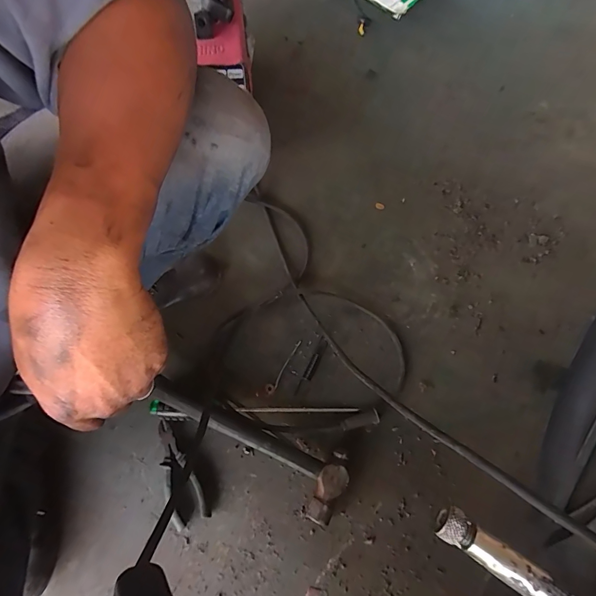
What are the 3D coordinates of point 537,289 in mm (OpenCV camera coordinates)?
(431, -15, 693)

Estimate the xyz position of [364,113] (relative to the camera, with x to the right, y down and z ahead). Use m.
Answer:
(0.140, -0.392, 0.817)

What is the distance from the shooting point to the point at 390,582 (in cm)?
55.0

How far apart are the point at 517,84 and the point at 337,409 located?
2.618 ft

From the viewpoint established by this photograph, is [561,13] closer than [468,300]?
No

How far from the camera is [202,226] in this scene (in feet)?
1.190

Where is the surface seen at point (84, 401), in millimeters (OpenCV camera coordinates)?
(-125, 60, 220)

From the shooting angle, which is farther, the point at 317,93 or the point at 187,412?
the point at 317,93

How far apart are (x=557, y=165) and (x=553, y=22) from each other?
1.470 ft

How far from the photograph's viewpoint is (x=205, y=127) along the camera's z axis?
0.308 m

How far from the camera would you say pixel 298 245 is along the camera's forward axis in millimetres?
726

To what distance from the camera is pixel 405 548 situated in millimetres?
561

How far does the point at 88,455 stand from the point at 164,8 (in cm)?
59.9

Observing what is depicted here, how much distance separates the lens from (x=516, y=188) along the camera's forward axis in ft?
2.497

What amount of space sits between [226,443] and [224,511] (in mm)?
97

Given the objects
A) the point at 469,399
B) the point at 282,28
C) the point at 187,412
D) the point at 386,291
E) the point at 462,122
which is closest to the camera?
the point at 187,412

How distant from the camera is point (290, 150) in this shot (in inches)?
29.88

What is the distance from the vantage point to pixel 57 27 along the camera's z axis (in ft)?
0.744

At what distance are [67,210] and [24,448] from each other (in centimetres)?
43.5

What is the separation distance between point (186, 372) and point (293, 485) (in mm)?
247

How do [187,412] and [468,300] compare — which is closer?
[187,412]

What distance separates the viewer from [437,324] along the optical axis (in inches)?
26.76

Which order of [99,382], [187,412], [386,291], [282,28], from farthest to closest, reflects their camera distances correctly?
[282,28] → [386,291] → [187,412] → [99,382]
